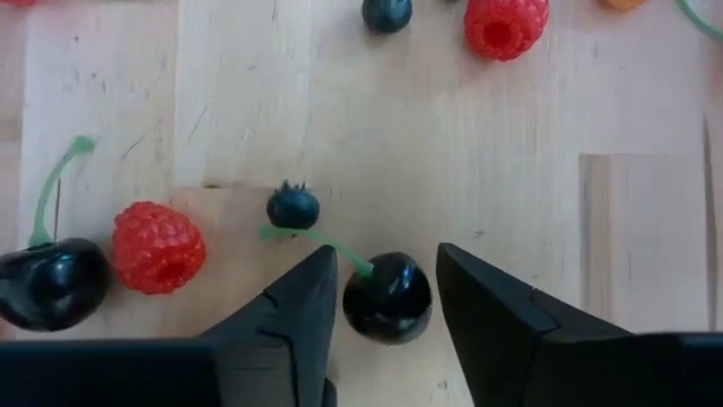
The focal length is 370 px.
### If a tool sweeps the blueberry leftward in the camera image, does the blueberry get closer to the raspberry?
yes

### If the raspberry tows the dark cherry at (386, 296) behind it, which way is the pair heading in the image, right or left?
left

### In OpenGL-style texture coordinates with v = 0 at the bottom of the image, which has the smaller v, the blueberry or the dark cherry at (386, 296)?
the dark cherry

